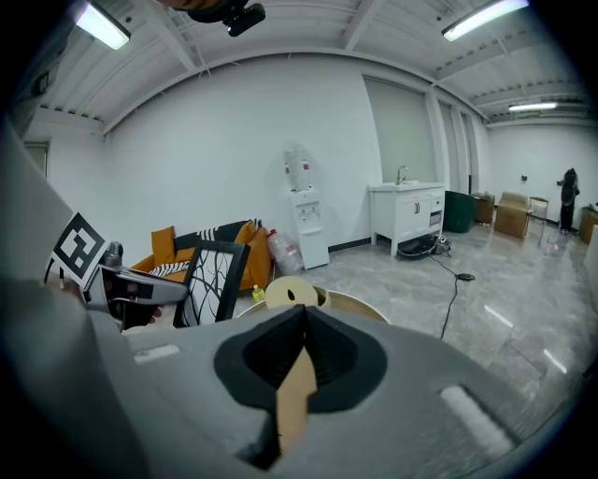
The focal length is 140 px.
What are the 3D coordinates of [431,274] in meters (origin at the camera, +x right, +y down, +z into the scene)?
(1.225, 0.398, 1.047)

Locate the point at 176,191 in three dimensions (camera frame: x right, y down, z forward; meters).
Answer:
(-1.602, -0.526, 1.394)

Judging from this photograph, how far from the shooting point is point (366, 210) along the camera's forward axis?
1805 mm

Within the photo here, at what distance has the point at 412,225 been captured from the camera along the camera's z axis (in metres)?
1.437

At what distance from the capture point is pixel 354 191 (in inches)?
67.31

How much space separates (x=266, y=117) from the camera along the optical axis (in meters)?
1.327

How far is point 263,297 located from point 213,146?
1731mm

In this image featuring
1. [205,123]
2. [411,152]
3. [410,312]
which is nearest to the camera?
[410,312]

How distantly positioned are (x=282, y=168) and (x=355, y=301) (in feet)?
4.924

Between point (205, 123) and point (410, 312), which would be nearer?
point (410, 312)

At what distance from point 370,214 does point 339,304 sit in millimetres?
1603

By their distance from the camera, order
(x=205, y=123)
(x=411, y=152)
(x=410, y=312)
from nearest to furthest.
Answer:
1. (x=410, y=312)
2. (x=205, y=123)
3. (x=411, y=152)

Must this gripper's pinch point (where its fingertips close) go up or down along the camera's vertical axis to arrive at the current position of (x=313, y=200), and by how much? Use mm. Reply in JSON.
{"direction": "up", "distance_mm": 378}

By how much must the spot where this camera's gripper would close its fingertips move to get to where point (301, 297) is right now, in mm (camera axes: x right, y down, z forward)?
(2, 164, 348)

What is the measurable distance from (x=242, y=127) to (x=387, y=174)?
2.013 metres

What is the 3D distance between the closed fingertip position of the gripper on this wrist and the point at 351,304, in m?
0.495

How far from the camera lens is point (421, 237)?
150.1cm

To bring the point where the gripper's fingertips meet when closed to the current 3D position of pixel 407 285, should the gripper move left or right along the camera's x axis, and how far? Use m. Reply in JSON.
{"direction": "right", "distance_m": 0.917}

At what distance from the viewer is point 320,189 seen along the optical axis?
164.9 cm

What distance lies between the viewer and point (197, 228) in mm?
1565

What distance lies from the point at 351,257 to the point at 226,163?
6.144ft

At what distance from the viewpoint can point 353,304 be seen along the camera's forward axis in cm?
49.6

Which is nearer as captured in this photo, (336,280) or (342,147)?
(336,280)

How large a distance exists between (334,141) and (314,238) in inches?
46.43

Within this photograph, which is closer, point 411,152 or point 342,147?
point 342,147

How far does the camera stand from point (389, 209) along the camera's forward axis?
1445mm

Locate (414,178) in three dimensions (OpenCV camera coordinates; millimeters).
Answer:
(1855, -912, 1910)
